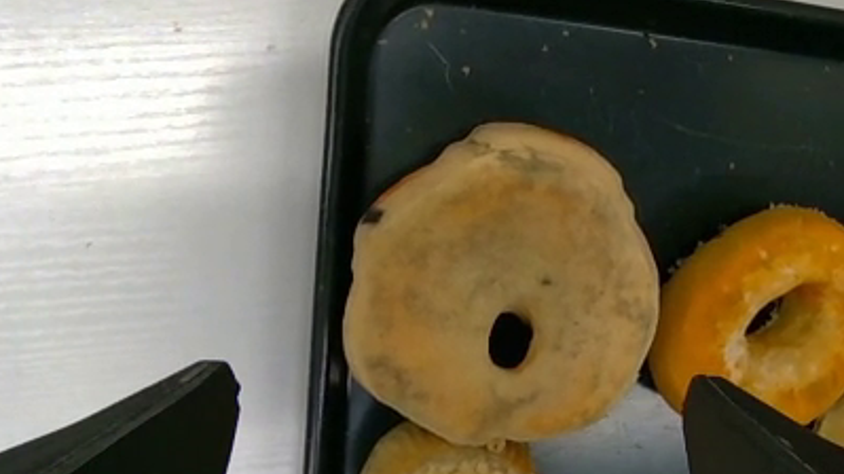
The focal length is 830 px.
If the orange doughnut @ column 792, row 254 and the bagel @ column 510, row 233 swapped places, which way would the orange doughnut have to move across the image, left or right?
left

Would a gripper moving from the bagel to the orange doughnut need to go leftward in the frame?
no

